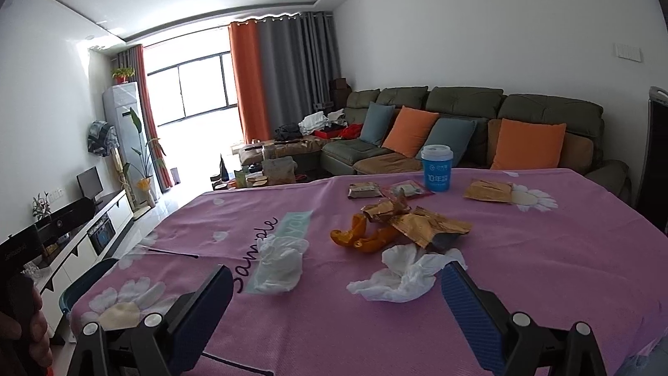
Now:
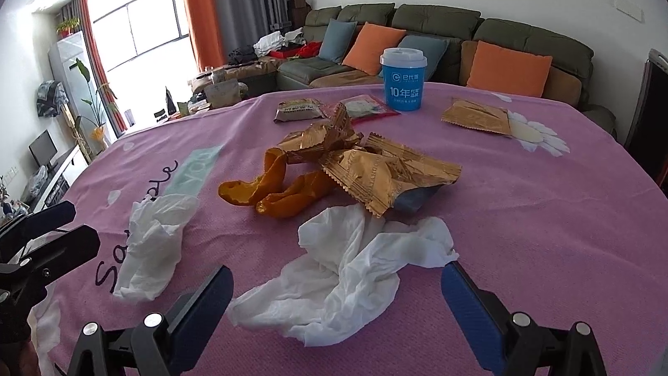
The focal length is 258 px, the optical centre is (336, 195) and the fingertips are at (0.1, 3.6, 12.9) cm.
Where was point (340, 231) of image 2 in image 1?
[403, 256]
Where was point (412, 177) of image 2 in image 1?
[442, 228]
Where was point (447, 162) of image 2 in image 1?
[463, 222]
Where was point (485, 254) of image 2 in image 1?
[485, 269]
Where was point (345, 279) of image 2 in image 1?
[409, 271]
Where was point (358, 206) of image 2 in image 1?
[412, 244]
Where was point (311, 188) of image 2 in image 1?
[382, 237]
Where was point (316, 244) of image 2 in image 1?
[391, 261]
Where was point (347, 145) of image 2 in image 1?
[404, 212]
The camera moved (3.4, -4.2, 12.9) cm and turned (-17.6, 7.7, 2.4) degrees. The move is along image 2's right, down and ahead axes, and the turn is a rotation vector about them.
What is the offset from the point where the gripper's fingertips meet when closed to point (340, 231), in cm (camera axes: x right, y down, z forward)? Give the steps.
In image 1: (403, 256)
Lens distortion: small
With the camera's turn undone = (403, 256) rotated by (17.6, -7.7, -2.4) degrees = (366, 173)
Disparity in y = 173 − 231 = -58 px
Pixels from centre = 173 − 195 = -22 px
Depth = (focal length × move down − pixels from centre × move ahead) ÷ disparity = (258 × (-4.2) − (-22) × 12.9) ÷ (-58) = (-1083.6 − (-283.8)) ÷ (-58) = -799.8 ÷ (-58) = 13.8 cm
Right of the camera = (x − centre x) × depth ÷ focal length = (340 − 336) × 13.8 ÷ 258 = 0.2 cm
Down from the camera = (y − centre y) × depth ÷ focal length = (231 − 195) × 13.8 ÷ 258 = 1.9 cm
From the fingertips = (right, down, depth) − fingertips = (0.2, 1.9, 13.8) − (0.1, 3.6, 12.9) = (0.1, -1.7, 0.9) cm
Between the fingers? maybe
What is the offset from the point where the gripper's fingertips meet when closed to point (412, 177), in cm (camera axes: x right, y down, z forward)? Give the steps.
In image 1: (442, 228)
Lens distortion: too large to triangulate
Depth by eye ≈ 15.8 cm
Right of the camera ≈ 4.8 cm
Down from the camera ≈ -1.2 cm
From the fingertips = (right, down, depth) − fingertips = (4.8, -1.2, 15.8) − (0.1, 3.6, 12.9) = (4.7, -4.8, 2.9) cm
Between the fingers? no
